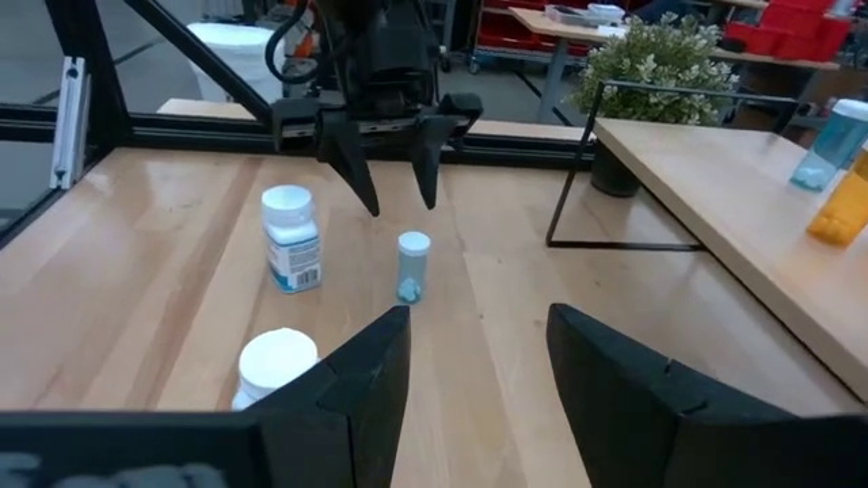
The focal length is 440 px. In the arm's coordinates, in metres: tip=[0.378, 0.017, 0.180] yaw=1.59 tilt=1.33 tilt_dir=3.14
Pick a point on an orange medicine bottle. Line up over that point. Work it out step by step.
Orange medicine bottle: at (838, 222)
Where the gripper would land: below the picture
Offset right in the picture ≈ 0.233 m
Offset up in the picture ≈ 0.143 m
Picture right, in the arm's axes = (cos(yaw), sin(yaw)) = (cos(1.59), sin(1.59)) = (-0.019, 1.000)
Picture up, in the arm's axes = (-sin(yaw), cos(yaw)) = (-1.000, -0.019)
Move = offset right × picture right + offset up × picture up = 0.233 × (-0.019, 1.000) + 0.143 × (-1.000, -0.019) = (-0.147, 0.230) m
Target = tip + move = (0.378, 0.017) + (-0.147, 0.230) = (0.231, 0.247) m
Length of the move = √((-0.147)² + 0.230²) = 0.273 m
Lined up before moving (within 0.02 m)? 0.273 ≥ 0.02, so no
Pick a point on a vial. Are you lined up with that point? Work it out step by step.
Vial: at (414, 243)
Where the gripper would land: below the picture
Offset right in the picture ≈ -0.017 m
Offset up in the picture ≈ 0.222 m
Picture right, in the arm's axes = (cos(yaw), sin(yaw)) = (cos(1.59), sin(1.59)) = (-0.019, 1.000)
Picture up, in the arm's axes = (-sin(yaw), cos(yaw)) = (-1.000, -0.019)
Move = offset right × picture right + offset up × picture up = -0.017 × (-0.019, 1.000) + 0.222 × (-1.000, -0.019) = (-0.222, -0.021) m
Target = tip + move = (0.378, 0.017) + (-0.222, -0.021) = (0.156, -0.004) m
Length of the move = √((-0.222)² + (-0.021)²) = 0.223 m
Lined up (within 0.02 m)? 0.223 ≥ 0.02, so no
